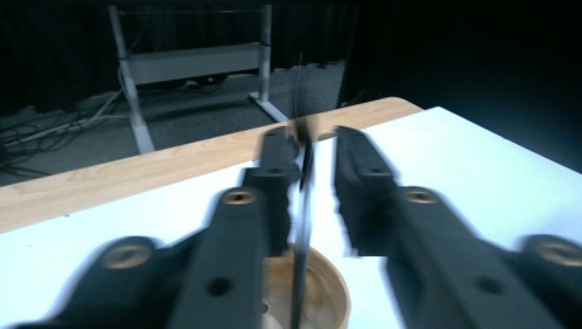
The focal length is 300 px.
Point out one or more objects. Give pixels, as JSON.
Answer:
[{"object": "rod", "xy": [299, 226]}]

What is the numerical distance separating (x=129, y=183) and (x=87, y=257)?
11.6 centimetres

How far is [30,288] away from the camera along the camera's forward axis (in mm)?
225

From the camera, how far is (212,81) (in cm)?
211.5

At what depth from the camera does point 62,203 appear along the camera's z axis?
31.5 cm

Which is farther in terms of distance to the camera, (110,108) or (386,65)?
(110,108)

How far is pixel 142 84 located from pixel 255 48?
25.69 inches

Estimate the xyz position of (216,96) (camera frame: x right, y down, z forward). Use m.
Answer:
(-0.501, -0.457, 1.995)

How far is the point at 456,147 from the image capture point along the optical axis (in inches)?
18.07

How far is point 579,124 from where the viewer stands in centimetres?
72.7

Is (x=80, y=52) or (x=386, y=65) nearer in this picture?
(x=386, y=65)

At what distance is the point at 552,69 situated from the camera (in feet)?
2.49

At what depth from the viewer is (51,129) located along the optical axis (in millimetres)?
1530

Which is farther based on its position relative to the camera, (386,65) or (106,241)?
(386,65)

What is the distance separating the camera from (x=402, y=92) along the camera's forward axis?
4.103 ft

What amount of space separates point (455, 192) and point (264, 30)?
5.067 ft

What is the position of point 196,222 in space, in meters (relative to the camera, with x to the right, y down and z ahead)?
(-0.092, 0.057, 0.292)

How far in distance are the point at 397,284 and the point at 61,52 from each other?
78.01 inches
